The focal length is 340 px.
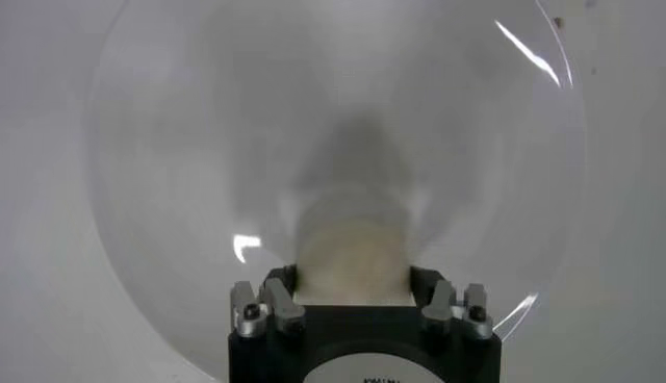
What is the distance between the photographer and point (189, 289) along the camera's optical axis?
224 millimetres

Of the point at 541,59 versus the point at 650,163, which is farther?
the point at 650,163

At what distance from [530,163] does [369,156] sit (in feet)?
0.378

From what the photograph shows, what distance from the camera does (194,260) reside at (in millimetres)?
225

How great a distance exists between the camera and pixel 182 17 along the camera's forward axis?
20.4cm

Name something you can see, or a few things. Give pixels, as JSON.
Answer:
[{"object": "bun", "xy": [352, 255]}]

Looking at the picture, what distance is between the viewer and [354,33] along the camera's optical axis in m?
0.223

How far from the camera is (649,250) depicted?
0.260 meters

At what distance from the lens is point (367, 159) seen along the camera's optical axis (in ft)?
0.760

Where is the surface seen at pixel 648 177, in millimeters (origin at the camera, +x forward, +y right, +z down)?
(255, 236, -12)

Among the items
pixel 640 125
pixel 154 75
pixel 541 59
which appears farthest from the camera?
pixel 640 125

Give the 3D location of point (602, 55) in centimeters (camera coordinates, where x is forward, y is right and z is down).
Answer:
(24.6, 19.3, -10.0)

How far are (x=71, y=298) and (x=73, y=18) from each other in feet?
0.598

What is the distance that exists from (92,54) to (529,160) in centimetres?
30.3

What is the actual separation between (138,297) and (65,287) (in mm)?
56

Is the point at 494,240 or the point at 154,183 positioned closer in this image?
the point at 154,183

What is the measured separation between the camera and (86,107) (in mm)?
219

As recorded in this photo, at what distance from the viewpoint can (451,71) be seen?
0.231 meters
